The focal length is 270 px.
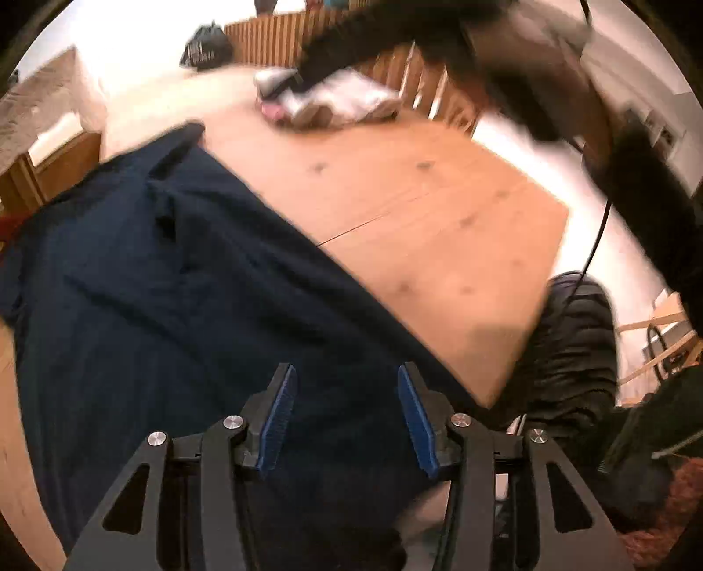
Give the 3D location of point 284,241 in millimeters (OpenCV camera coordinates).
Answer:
(-59, -50, 234)

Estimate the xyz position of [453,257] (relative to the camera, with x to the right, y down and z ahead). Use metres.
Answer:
(0.112, -0.041, 0.269)

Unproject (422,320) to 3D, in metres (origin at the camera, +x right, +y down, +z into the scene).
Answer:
(0.063, 0.021, 0.223)

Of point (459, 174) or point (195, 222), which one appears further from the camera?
point (459, 174)

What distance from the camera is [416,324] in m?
0.220

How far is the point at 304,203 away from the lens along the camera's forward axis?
284 millimetres

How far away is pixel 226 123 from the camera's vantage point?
0.396 meters

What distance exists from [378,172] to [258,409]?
338mm

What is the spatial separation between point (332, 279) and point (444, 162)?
323 millimetres

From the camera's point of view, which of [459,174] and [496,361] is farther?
[459,174]

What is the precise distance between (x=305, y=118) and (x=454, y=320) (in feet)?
1.220

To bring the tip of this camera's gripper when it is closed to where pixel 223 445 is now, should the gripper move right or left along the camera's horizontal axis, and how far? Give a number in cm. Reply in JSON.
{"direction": "left", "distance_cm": 3.4}

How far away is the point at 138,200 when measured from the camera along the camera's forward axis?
0.776ft

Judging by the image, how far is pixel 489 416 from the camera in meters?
0.177

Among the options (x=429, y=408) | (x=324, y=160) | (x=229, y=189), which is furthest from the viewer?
(x=324, y=160)

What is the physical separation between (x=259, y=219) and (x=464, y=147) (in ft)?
1.459

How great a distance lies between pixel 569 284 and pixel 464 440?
0.311 meters

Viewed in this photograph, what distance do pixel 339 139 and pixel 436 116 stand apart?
319 mm

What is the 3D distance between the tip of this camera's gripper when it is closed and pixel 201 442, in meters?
0.082

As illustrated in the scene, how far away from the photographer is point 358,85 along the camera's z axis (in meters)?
0.411

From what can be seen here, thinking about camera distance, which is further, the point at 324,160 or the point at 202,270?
the point at 324,160

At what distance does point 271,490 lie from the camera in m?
0.122

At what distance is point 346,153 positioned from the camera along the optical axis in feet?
1.163

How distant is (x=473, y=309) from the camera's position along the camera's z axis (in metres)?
0.235

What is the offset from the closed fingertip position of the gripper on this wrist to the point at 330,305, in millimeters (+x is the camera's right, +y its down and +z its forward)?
(-14, -28, 73)

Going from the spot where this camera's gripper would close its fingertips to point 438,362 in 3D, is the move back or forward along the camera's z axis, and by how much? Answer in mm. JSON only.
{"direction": "forward", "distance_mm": 60}

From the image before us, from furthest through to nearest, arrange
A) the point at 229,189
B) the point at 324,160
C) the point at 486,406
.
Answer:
the point at 324,160, the point at 229,189, the point at 486,406
